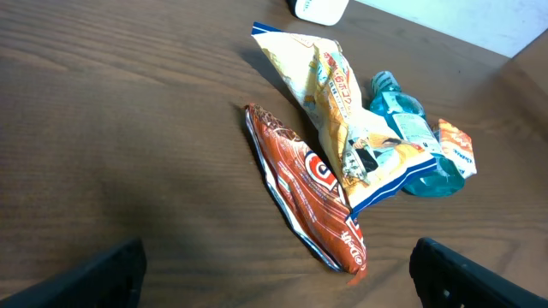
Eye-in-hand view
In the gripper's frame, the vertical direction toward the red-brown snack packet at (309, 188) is down.
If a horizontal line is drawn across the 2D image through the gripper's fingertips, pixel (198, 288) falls below it.
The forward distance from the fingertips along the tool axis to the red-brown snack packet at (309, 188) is 11.5 cm.
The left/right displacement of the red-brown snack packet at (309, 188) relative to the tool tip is 2.7 cm right.
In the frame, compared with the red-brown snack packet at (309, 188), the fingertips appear lower.
